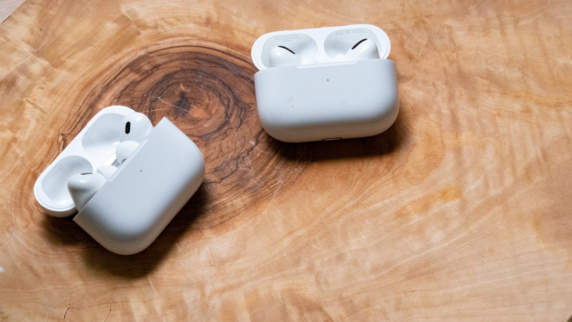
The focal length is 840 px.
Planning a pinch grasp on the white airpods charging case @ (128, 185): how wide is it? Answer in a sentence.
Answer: I'd estimate 6.0 cm.
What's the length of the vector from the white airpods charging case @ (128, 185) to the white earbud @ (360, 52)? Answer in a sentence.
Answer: I get 11.7 cm.
